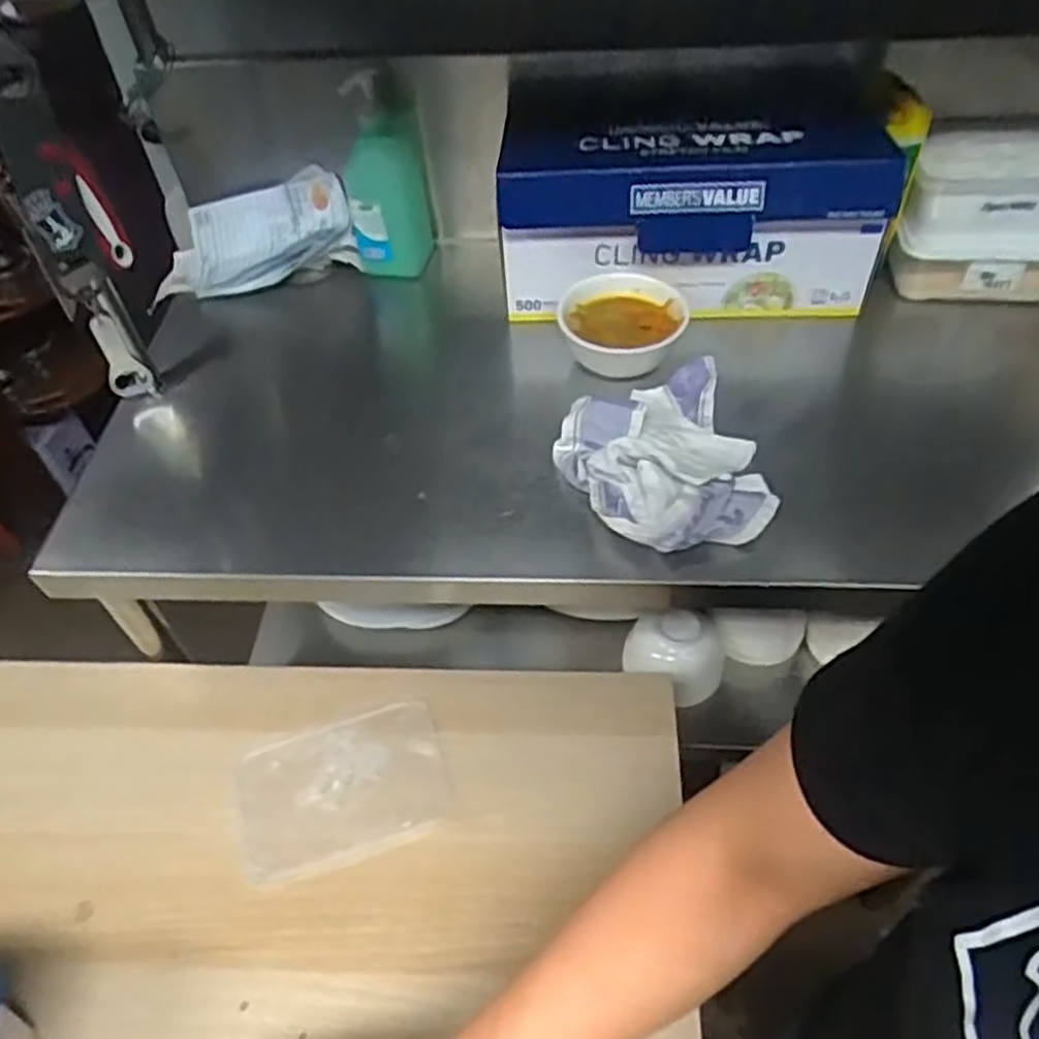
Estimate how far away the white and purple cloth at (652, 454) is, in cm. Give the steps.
Endpoints: (675, 371), (752, 542)
True size ≈ 15.3 cm
Size in the image = √((752 - 675)² + (542 - 371)²) = 188 px
Focal length ≈ 810 px
Depth = focal length · true size / size in the image = 810 · 15.3 / 188 = 65.9 cm
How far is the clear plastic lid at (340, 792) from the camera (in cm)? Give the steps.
Endpoints: (237, 824), (444, 761)
True size ≈ 18.3 cm
Size in the image = √((444 - 237)² + (824 - 761)²) = 216 px
Depth = focal length · true size / size in the image = 810 · 18.3 / 216 = 68.6 cm
